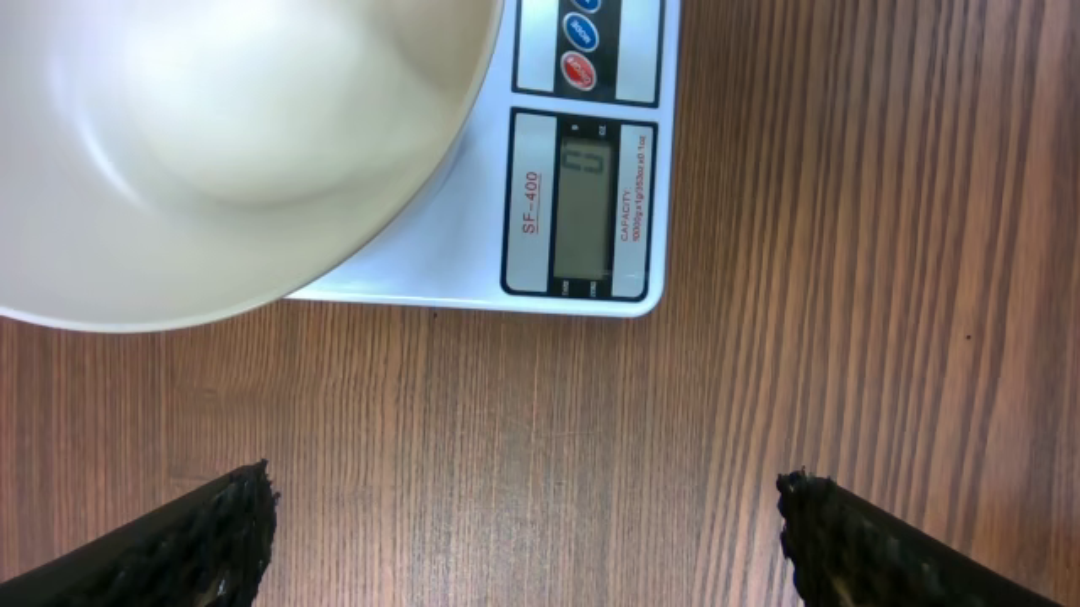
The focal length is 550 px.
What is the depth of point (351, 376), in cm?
22.1
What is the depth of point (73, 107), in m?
0.164
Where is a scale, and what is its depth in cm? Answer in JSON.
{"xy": [530, 230], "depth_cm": 20.1}
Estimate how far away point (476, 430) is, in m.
0.223
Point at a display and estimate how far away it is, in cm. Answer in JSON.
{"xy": [583, 221], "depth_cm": 20.3}
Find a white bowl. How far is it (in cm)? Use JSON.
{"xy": [230, 128], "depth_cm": 17.8}
